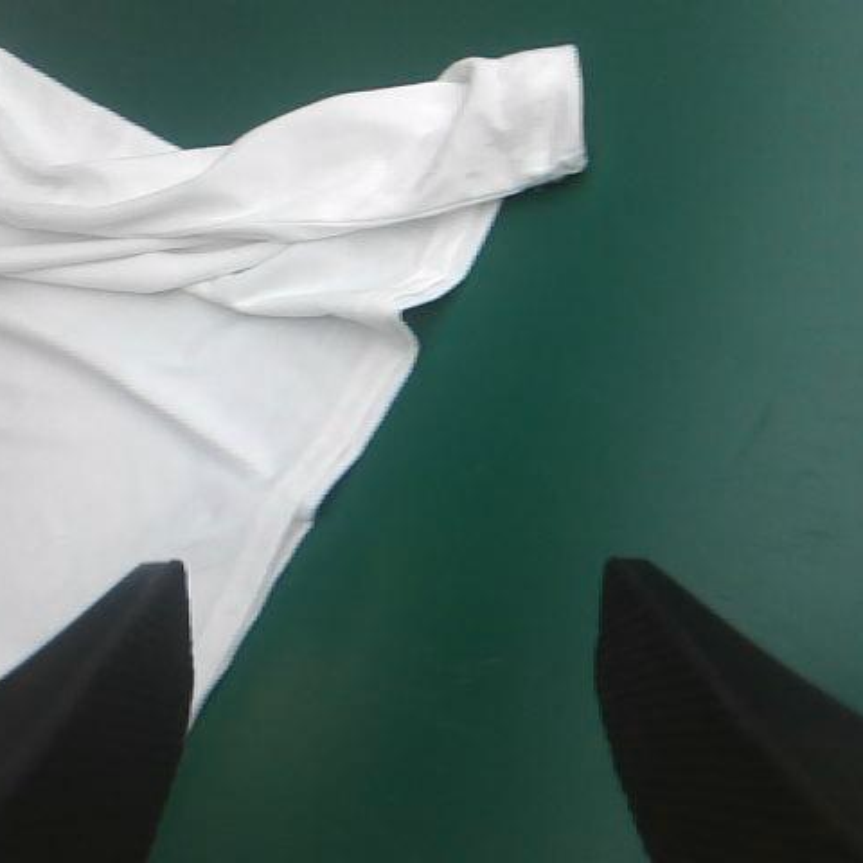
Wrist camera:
Prompt: distance from fingertips to the T-shirt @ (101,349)? Report lengths in cm. Return JSON.
Response: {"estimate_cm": 41.6}

